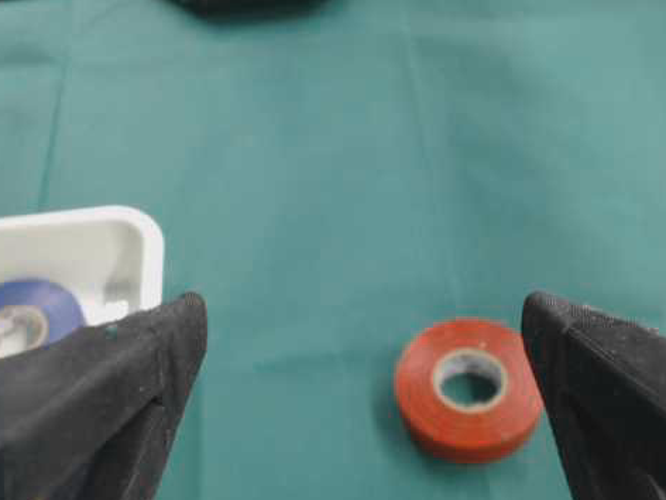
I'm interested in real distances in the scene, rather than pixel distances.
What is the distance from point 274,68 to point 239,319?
0.211m

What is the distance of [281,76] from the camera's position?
62.4 centimetres

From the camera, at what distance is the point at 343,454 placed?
0.443 meters

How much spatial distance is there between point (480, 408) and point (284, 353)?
11.2 cm

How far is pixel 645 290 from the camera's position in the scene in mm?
492

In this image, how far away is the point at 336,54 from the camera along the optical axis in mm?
635

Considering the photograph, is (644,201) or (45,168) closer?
(644,201)

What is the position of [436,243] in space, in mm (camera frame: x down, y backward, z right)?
(-4, -523, 60)

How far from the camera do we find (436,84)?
60.9 centimetres

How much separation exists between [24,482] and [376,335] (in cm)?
39.8

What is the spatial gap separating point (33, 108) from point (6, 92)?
2.9cm

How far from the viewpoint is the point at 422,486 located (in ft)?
1.409

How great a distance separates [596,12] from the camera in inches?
25.46

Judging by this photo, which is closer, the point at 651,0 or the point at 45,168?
the point at 45,168

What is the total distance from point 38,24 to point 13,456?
0.644 metres

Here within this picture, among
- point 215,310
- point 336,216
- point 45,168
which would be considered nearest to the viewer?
point 215,310

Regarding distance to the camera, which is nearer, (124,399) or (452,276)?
(124,399)

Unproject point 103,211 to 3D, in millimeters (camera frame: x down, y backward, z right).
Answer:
(-21, -500, -127)

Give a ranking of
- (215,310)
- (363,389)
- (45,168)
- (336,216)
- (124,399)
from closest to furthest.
(124,399) → (363,389) → (215,310) → (336,216) → (45,168)

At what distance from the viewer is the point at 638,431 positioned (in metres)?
0.113

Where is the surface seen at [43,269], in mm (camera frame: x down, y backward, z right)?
(11, -511, -164)

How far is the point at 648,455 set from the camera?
0.363 feet

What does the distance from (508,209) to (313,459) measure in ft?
0.640
